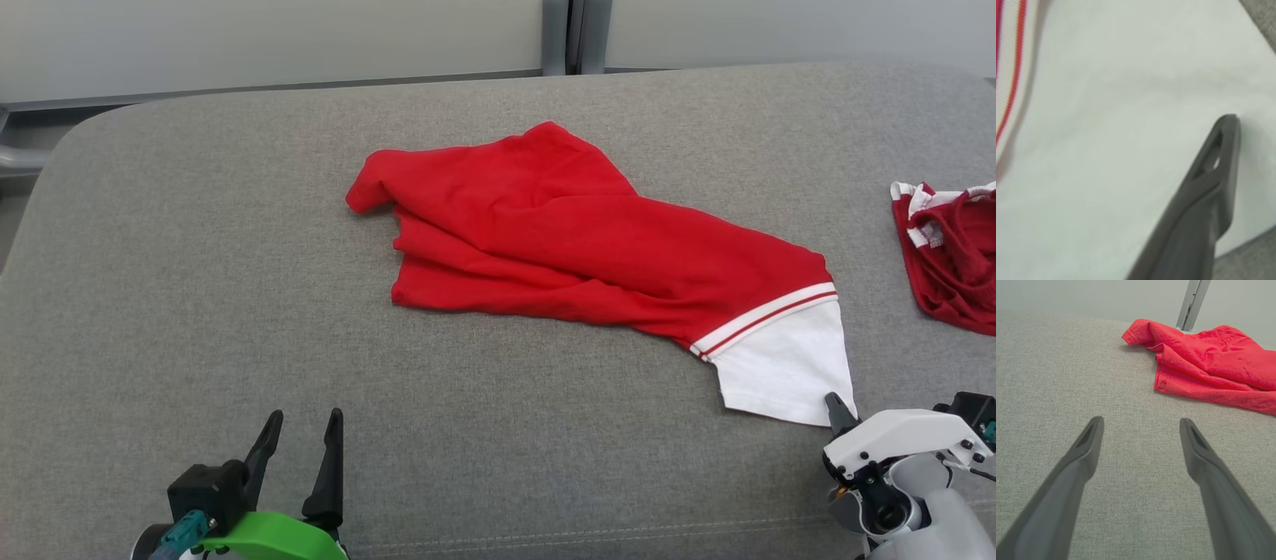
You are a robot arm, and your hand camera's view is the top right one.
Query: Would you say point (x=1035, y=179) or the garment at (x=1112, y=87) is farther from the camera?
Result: Point (x=1035, y=179)
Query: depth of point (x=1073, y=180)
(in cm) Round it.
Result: 14 cm
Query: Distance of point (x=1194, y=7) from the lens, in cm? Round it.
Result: 11 cm
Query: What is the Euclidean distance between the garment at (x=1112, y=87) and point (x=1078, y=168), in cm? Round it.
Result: 3 cm
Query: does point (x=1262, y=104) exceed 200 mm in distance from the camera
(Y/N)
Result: N
